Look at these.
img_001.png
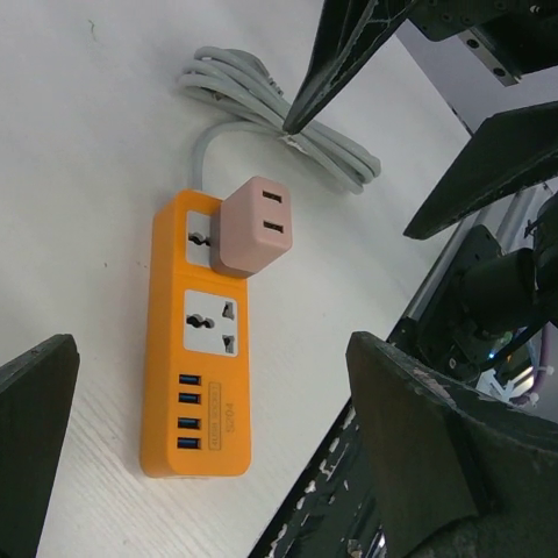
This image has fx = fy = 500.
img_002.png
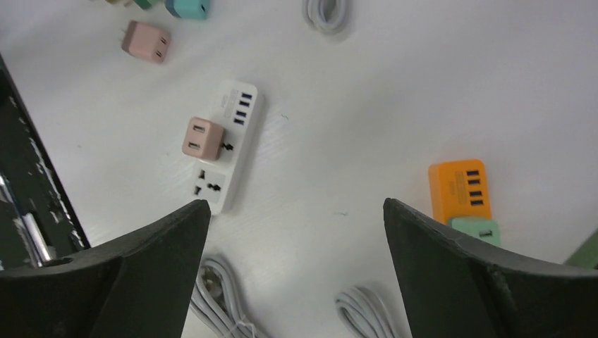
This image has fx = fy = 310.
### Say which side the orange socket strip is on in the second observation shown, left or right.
Right.

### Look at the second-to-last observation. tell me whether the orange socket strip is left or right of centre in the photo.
Left.

